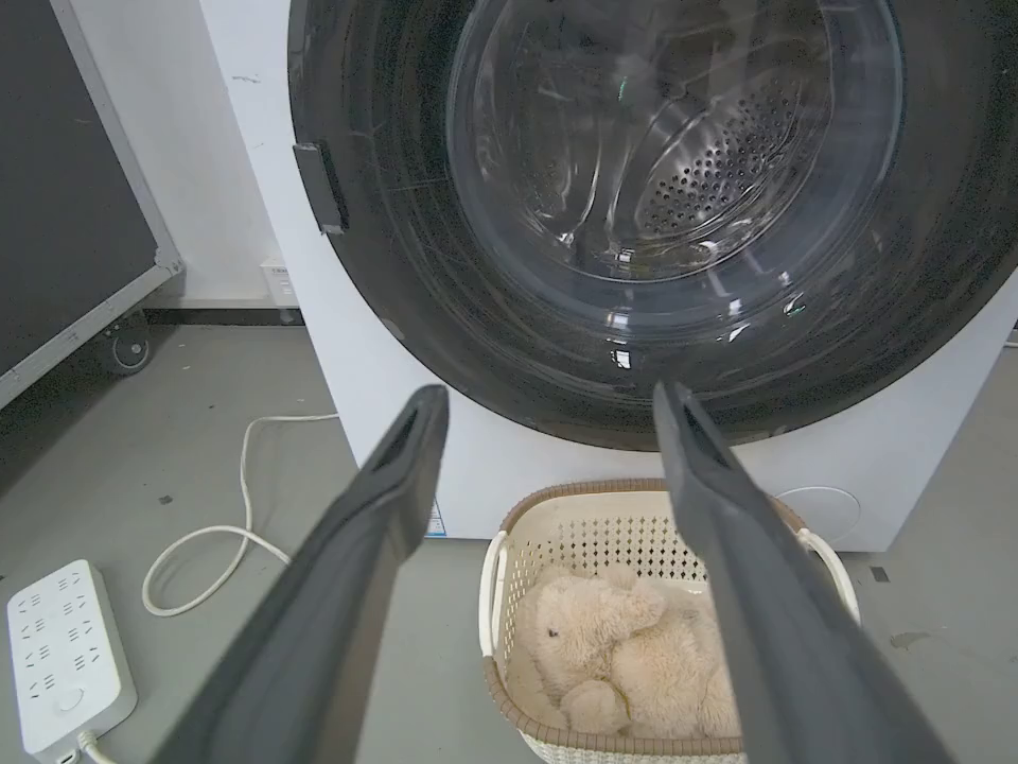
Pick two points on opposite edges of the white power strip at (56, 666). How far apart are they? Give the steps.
Physical size ≈ 11.5 cm
Endpoints: (15, 679), (121, 648)
Apparent size = √((121 − 15)² + (679 − 648)²) = 110 px
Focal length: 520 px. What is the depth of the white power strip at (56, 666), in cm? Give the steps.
Distance from the camera = focal length × physical size ÷ apparent size = 520 × 11.5 ÷ 110 = 54.4 cm
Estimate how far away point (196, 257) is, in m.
1.073
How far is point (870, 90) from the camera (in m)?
0.340
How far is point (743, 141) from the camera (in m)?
0.385
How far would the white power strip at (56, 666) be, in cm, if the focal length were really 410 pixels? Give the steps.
Distance from the camera = focal length × physical size ÷ apparent size = 410 × 11.5 ÷ 110 = 42.9 cm
